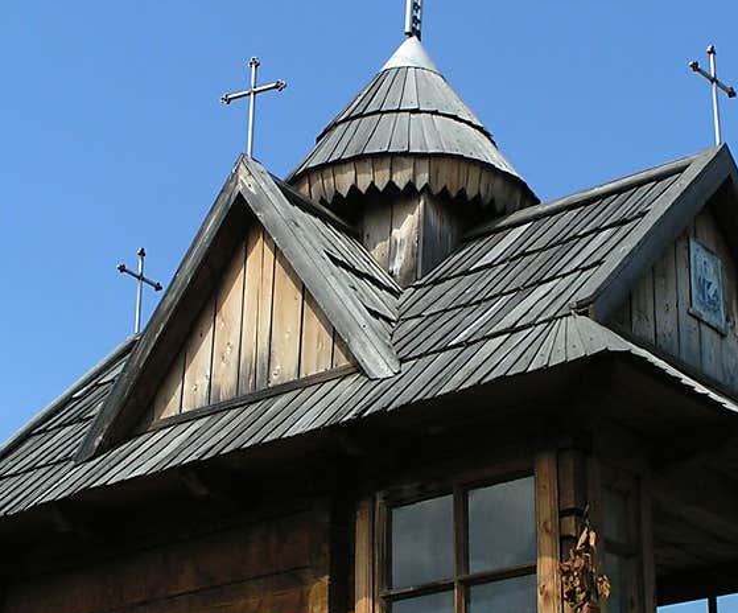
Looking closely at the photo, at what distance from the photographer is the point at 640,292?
12.9 m

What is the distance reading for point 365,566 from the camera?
12.2 m

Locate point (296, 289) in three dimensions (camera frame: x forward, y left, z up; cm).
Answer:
(1377, 54, 12)

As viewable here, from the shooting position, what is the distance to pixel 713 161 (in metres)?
13.8

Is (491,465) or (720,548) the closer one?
(491,465)

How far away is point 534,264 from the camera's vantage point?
13.5m

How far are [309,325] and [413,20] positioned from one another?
5212 mm

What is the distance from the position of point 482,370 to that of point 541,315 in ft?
2.54

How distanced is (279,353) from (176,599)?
6.31 ft

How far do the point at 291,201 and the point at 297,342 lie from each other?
1.60 metres

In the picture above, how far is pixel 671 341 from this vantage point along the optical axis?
42.9 feet

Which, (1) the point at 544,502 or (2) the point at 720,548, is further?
(2) the point at 720,548

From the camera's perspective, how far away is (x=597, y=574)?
438 inches

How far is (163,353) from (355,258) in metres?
1.71

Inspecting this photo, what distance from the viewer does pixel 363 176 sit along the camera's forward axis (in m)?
15.6

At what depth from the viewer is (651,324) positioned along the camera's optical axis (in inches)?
507

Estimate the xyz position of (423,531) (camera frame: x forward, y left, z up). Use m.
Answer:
(12.16, -0.36, -1.48)

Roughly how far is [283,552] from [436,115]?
4.90 metres

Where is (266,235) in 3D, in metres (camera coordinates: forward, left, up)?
(14.20, 0.79, 0.54)

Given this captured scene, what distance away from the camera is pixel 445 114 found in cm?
1617
